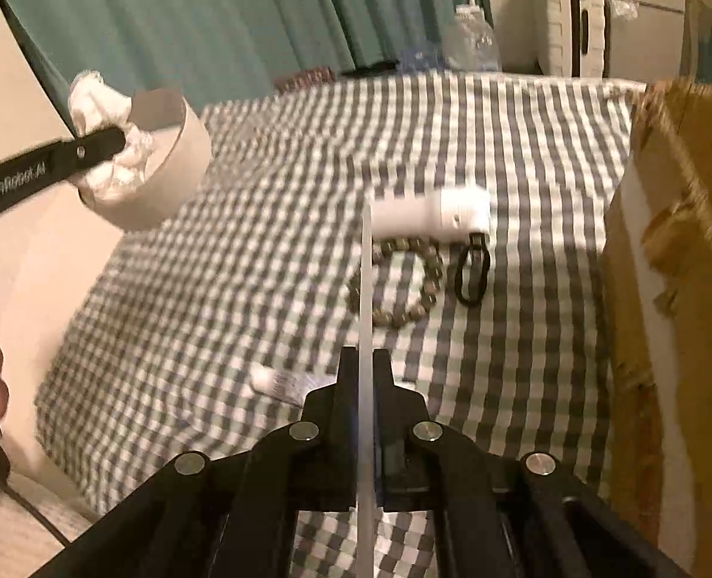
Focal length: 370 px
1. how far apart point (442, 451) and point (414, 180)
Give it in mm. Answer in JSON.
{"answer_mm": 281}
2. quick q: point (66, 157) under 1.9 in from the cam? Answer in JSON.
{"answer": false}
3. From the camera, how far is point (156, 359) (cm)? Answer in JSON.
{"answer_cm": 30.8}
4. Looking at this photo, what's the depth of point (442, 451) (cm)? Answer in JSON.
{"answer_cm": 7.4}
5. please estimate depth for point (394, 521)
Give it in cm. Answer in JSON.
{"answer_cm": 18.8}
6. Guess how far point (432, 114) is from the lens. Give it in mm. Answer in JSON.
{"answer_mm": 362}
